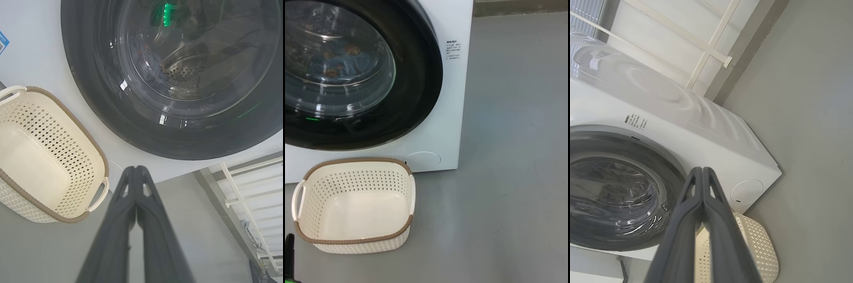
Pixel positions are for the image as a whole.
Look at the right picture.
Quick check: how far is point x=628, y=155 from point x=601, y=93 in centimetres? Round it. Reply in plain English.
Just about 14 cm.

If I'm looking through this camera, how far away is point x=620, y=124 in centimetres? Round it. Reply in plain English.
About 41 cm.

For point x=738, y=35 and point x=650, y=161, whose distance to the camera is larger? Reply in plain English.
Point x=738, y=35 is farther.

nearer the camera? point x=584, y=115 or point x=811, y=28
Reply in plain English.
point x=584, y=115

